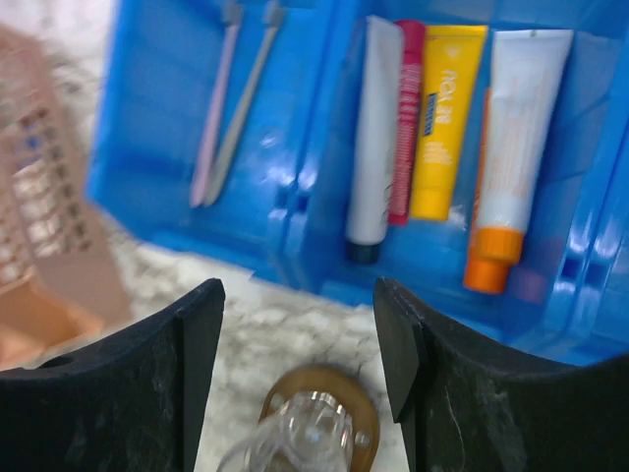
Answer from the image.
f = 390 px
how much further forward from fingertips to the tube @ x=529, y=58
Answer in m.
0.181 metres.
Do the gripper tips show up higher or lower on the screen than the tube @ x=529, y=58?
Lower.
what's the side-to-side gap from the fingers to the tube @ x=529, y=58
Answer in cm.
15.7 centimetres right.
